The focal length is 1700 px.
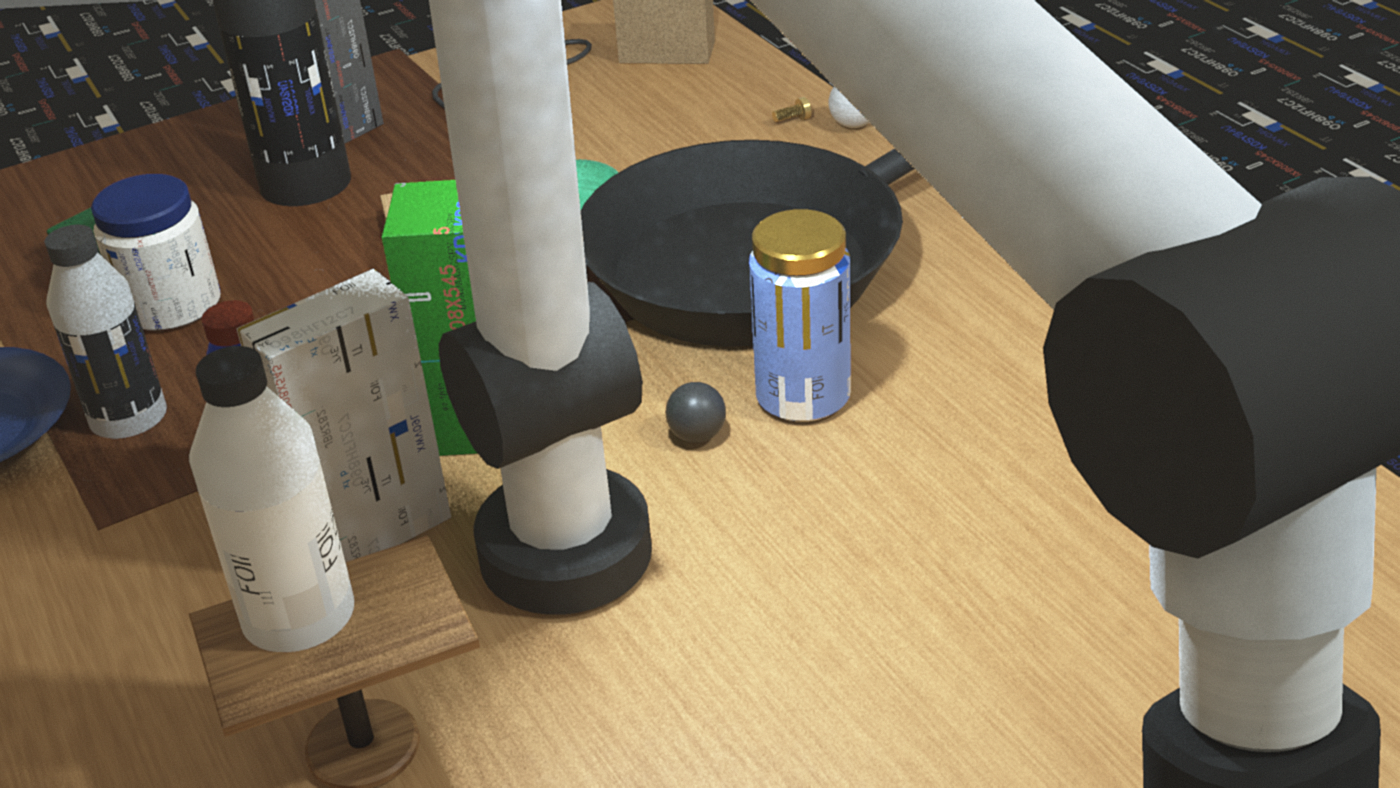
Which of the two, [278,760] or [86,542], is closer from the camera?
[278,760]

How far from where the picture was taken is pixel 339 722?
0.929m

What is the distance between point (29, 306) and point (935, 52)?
3.216 feet

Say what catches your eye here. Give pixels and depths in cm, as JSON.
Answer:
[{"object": "ball", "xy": [695, 412], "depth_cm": 109.0}]

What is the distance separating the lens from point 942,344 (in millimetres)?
1187

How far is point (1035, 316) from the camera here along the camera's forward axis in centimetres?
120.7

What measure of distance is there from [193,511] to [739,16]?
2505mm

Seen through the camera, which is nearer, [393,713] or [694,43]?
[393,713]

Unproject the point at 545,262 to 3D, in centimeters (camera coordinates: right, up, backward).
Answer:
(-7.9, 6.7, -86.8)

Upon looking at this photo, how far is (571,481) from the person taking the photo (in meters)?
0.962

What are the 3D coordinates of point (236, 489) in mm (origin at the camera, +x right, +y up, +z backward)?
(-214, -44, -788)

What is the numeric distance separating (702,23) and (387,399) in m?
0.656

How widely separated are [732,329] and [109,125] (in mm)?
2366

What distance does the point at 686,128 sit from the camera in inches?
57.35

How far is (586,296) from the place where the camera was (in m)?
0.914

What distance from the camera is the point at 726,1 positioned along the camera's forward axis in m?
3.478

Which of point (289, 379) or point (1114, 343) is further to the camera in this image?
point (289, 379)

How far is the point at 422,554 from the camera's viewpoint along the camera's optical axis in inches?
35.62
